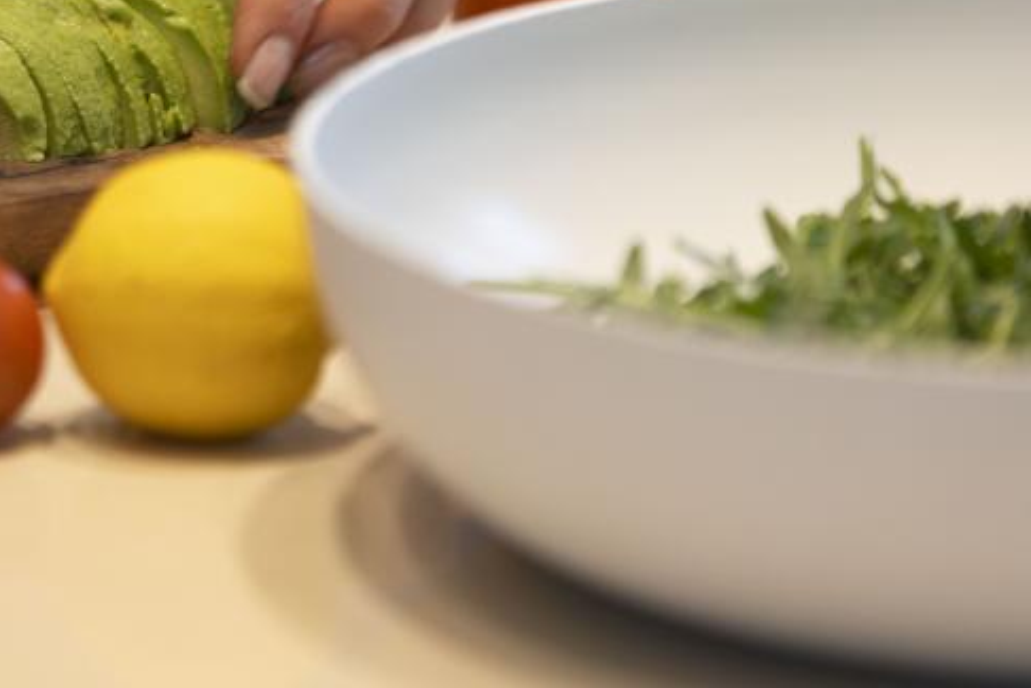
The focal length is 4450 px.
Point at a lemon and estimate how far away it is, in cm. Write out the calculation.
Position in the image: (191, 294)
Opposite edges: (166, 153), (219, 438)
Apparent span = sqrt((219 - 166)^2 + (438 - 153)^2) = 290 px
Real span: about 5.1 cm
Distance from the camera = focal length * real span / apparent span = 4450 * 5.1 / 290 = 78.3 cm
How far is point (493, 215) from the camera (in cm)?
80.5
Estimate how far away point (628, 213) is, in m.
0.820
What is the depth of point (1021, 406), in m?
0.666
